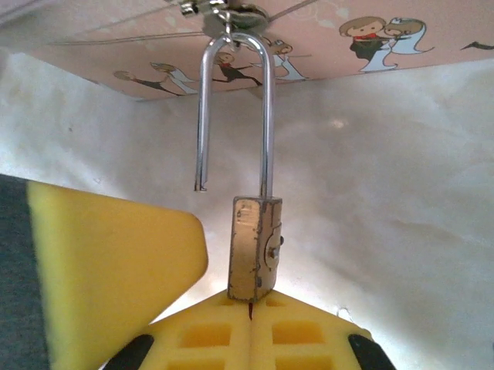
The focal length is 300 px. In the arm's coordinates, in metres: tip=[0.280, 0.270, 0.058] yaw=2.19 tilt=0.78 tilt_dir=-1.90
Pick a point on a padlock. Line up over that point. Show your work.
Padlock: pixel (253, 247)
Spot straight below the gripper: (302, 282)
Gap right in the picture ≈ 0.011 m, ignoring height (the point only appears left of the landing spot because of the viewpoint)
Gap up in the picture ≈ 0.018 m
Picture right, in the arm's axes = (cos(yaw), sin(yaw)) = (cos(2.19), sin(2.19)) = (-0.580, 0.814)
Picture up, in the arm's axes = (-sin(yaw), cos(yaw)) = (-0.814, -0.580)
Move = gap right × picture right + gap up × picture up = 0.011 × (-0.580, 0.814) + 0.018 × (-0.814, -0.580) = (-0.021, -0.001) m
Goal = tip + move = (0.280, 0.270) + (-0.021, -0.001) = (0.259, 0.269) m
Distance to move = √((-0.021)² + (-0.001)²) = 0.021 m
Lined up already (within 0.02 m)? 0.021 ≥ 0.02, so no
